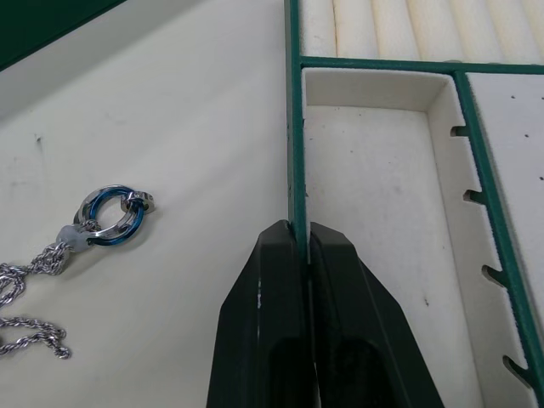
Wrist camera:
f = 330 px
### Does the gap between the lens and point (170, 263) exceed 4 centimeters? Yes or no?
yes

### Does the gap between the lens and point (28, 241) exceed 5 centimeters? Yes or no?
yes

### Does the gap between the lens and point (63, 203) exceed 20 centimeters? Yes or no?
no

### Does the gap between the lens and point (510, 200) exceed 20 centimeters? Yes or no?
no

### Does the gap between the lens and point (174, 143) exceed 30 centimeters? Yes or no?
no

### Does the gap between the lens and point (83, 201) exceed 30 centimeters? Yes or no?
no

